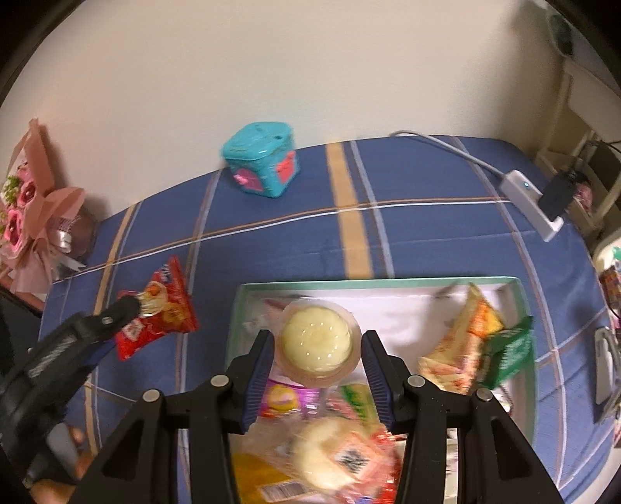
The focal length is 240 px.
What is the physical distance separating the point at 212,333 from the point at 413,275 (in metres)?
0.227

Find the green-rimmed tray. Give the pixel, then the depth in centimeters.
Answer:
(373, 282), 21.6 centimeters

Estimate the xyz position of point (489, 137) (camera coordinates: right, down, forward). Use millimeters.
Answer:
(361, -280, 334)

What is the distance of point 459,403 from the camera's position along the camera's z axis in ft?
0.216

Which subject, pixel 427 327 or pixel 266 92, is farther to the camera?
pixel 266 92

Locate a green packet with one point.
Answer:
[509, 353]

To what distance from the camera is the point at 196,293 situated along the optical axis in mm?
268

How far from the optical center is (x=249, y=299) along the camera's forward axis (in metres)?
0.234

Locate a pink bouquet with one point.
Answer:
(35, 209)

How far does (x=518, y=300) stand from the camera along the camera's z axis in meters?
0.182

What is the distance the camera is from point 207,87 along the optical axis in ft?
0.810

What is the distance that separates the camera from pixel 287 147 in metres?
0.280

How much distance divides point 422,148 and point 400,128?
0.055m

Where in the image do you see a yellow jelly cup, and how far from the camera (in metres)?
[315,341], 0.111 metres

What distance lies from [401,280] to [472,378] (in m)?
0.111

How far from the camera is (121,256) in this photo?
13.08 inches

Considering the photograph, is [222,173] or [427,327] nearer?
[427,327]

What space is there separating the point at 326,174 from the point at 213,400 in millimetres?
325

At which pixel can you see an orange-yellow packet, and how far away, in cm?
(462,345), 16.1 cm

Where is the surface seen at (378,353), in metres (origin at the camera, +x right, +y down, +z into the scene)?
(0.027, 0.034, 0.094)

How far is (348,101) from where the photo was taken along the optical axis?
300 millimetres

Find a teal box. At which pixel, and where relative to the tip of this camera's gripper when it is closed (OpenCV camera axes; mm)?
(260,163), offset (-66, -168, 132)

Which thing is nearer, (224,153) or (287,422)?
(287,422)
